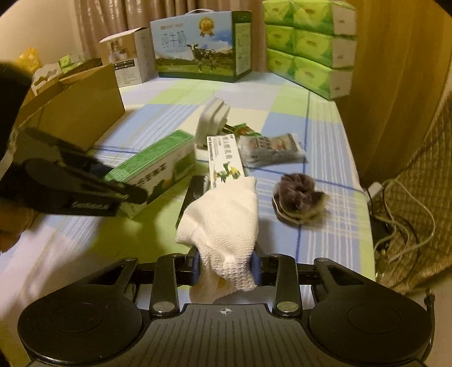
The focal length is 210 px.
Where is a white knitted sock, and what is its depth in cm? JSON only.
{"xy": [223, 223], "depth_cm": 13.1}
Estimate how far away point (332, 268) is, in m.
0.079
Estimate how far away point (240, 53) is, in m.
0.465
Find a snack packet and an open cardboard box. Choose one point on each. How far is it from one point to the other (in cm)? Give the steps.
Snack packet: at (271, 150), depth ≈ 27.1 cm
Open cardboard box: at (73, 104), depth ≈ 27.5 cm
Difference in the image plane ≈ 34.0 cm
Depth difference = 27.5 − 27.1 = 0.4 cm
Distance = √(difference in the image plane² + depth difference²) = √(34.0² + 0.4²) = 34.0 cm
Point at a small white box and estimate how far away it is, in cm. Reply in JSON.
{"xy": [127, 56], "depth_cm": 49.3}
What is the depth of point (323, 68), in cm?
38.2
